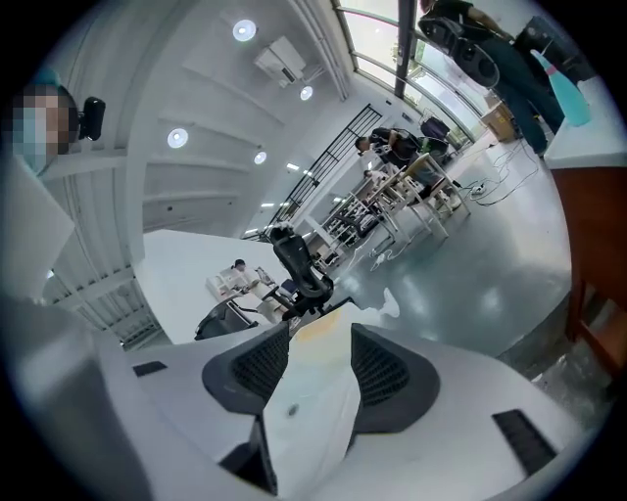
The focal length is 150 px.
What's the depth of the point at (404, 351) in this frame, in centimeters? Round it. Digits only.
6
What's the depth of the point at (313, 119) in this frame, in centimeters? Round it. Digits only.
500
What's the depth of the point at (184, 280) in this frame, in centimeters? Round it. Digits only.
233
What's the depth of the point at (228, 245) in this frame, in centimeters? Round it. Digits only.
373
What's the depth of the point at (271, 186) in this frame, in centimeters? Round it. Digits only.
698
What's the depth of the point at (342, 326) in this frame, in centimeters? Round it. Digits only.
29
